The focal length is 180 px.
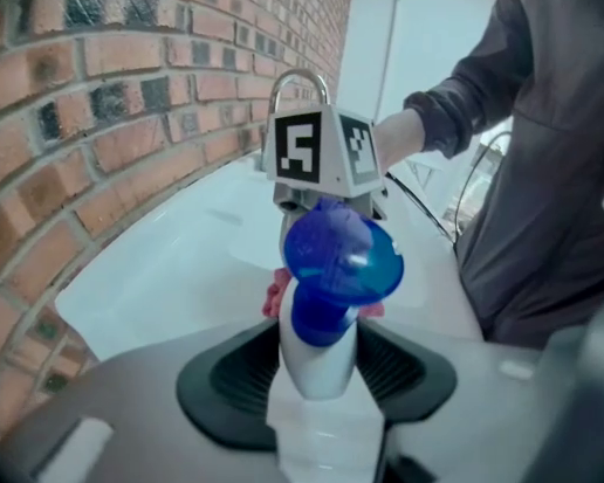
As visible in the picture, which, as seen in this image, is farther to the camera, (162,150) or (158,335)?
(162,150)

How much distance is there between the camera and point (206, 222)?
28.4 centimetres

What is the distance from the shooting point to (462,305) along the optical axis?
0.21 meters

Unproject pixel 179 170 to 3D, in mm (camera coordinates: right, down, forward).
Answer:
(-217, -124, 265)

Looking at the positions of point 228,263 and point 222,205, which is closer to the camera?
point 228,263

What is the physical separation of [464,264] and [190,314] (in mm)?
426

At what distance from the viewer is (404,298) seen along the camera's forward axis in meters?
0.22

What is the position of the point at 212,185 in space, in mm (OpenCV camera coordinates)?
(-184, -114, 331)

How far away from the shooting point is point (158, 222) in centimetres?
23.3

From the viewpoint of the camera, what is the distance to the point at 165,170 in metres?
0.24

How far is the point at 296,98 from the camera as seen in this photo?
0.59m

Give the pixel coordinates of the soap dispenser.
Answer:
(316, 344)

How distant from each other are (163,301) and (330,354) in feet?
0.69

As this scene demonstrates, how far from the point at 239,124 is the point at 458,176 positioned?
1.53 m

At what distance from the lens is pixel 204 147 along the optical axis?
30.0cm

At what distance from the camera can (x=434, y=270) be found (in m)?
0.26

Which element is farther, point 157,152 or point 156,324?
point 157,152

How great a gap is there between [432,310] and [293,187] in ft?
0.83
